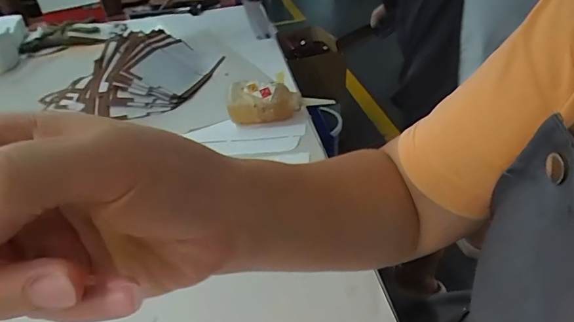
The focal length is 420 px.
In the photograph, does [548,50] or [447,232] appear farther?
[447,232]

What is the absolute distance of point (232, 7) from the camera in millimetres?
1319

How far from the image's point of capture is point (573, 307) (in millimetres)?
159

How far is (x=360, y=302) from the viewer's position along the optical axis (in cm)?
34.8

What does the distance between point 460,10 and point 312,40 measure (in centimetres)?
135.0

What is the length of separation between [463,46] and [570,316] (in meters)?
0.607

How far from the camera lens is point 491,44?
0.666m

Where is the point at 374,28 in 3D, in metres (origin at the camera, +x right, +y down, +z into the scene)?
(0.231, -0.350, 1.096)

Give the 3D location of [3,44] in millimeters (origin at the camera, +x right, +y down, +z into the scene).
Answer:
(-693, -284, 1015)

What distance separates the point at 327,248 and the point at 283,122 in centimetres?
44.1

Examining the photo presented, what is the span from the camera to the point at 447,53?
71.8cm

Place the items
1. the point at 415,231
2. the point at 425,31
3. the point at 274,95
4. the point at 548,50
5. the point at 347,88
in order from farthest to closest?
1. the point at 347,88
2. the point at 425,31
3. the point at 274,95
4. the point at 415,231
5. the point at 548,50

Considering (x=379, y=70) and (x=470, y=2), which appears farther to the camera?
(x=379, y=70)

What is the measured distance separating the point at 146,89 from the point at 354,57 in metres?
0.610

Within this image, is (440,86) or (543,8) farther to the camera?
(440,86)

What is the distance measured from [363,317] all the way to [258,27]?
0.817 metres

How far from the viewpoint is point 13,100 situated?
3.319 feet

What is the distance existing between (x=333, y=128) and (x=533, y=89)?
140.4cm

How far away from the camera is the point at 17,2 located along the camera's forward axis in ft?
4.295

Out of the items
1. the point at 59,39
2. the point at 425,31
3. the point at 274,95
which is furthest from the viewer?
the point at 59,39

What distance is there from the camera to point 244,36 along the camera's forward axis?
1.115 meters

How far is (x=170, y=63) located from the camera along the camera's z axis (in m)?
0.834

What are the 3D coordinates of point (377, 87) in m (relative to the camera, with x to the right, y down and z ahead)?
(0.257, -0.210, 1.184)
